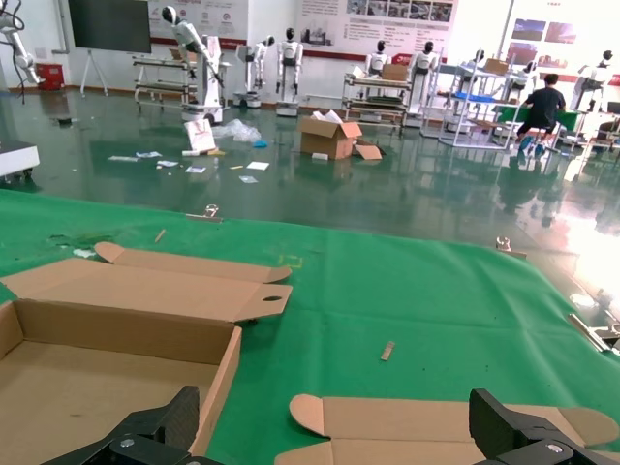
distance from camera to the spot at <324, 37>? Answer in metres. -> Roughly 5.843 metres from the viewpoint.
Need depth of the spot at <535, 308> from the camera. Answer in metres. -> Depth: 0.549 metres.
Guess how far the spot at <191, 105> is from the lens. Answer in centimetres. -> The camera is 534.3 centimetres from the spot at <191, 105>.
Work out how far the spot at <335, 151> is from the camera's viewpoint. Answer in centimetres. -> Roughly 419.9 centimetres from the viewpoint.
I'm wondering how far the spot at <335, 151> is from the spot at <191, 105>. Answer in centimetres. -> Somewhere around 245.2 centimetres.
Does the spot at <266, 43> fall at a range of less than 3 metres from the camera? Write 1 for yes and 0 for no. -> 0
